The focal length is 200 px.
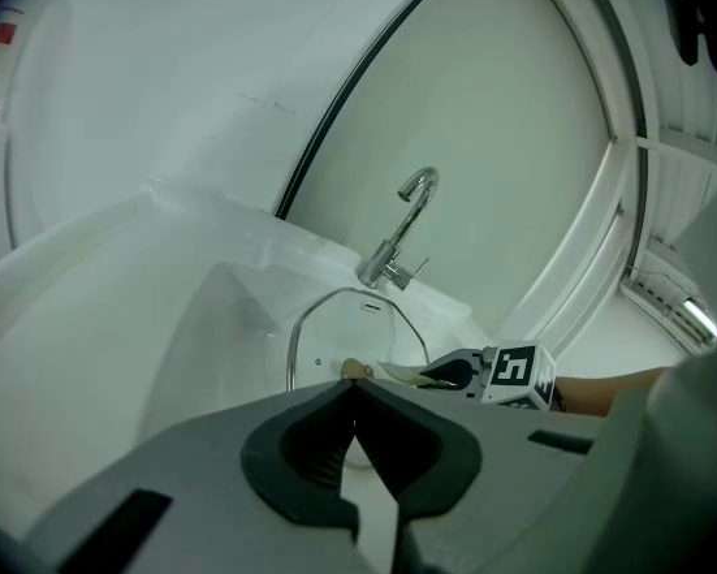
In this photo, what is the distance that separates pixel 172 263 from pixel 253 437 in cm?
26.7

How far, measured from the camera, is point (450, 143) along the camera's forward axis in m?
0.515

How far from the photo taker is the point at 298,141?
12.04 inches

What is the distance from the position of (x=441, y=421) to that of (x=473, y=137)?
0.801 m

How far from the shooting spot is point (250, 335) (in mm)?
319

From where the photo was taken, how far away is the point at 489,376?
21.4cm

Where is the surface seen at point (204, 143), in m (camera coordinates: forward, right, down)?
(0.254, -0.281, -0.265)

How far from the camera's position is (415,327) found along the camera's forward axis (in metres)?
0.501

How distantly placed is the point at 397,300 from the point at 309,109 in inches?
17.89

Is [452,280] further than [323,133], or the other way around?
[452,280]

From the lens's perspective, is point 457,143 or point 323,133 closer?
point 323,133

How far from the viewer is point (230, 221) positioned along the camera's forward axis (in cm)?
32.4

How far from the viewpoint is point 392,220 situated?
0.602 metres

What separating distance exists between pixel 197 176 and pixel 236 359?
34.7cm

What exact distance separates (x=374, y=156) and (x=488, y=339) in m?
0.728

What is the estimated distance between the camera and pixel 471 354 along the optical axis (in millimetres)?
287

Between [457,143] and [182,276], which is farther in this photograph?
[457,143]

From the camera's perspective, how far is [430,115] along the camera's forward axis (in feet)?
1.488

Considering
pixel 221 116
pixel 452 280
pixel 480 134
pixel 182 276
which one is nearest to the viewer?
pixel 182 276

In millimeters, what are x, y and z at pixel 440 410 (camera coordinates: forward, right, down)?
(70, 34, 50)

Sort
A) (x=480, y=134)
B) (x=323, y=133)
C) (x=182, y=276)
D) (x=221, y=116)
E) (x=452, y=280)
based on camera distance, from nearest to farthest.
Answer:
(x=182, y=276)
(x=221, y=116)
(x=323, y=133)
(x=480, y=134)
(x=452, y=280)

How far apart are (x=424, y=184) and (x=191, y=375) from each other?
14.97 inches

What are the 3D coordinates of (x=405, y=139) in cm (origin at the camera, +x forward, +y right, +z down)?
(48.0, 13.8, -42.1)
